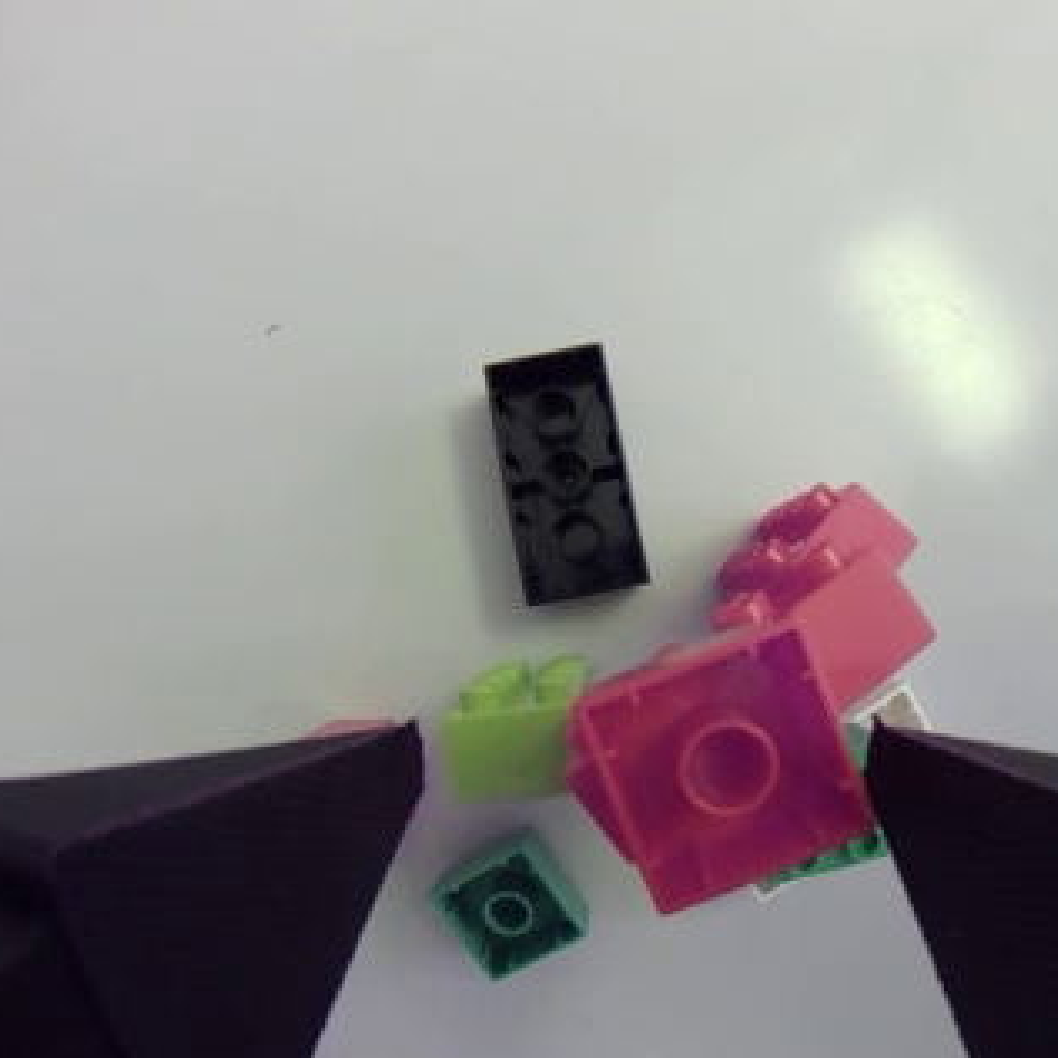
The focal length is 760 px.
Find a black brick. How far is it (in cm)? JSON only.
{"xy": [567, 477], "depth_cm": 19.4}
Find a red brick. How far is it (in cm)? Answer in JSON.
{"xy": [724, 768], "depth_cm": 9.7}
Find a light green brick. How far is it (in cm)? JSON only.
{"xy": [507, 724], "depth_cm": 14.7}
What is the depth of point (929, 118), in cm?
22.3
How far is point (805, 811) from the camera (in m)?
0.10
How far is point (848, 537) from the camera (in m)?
0.15
